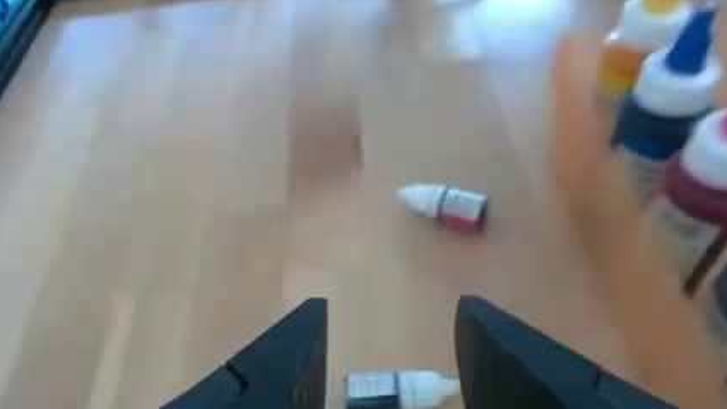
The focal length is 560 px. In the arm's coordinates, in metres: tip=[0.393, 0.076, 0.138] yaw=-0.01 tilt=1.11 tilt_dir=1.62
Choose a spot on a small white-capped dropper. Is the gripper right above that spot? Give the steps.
Small white-capped dropper: pixel (399, 392)
Spot straight below the gripper: below the image
Offset right in the image ≈ 0.005 m
Offset up in the image ≈ 0.049 m
Image right, in the arm's axes = (cos(yaw), sin(yaw)) = (cos(-0.01), sin(-0.01)) = (1.000, -0.010)
Image up, in the arm's axes = (-sin(yaw), cos(yaw)) = (0.010, 1.000)
Move = offset right × image right + offset up × image up = 0.005 × (1.000, -0.010) + 0.049 × (0.010, 1.000) = (0.005, 0.049) m
Goal = tip + move = (0.393, 0.076) + (0.005, 0.049) = (0.398, 0.125) m
Length of the move = √(0.005² + 0.049²) = 0.049 m
Lined up (within 0.02 m)? 0.049 ≥ 0.02, so no
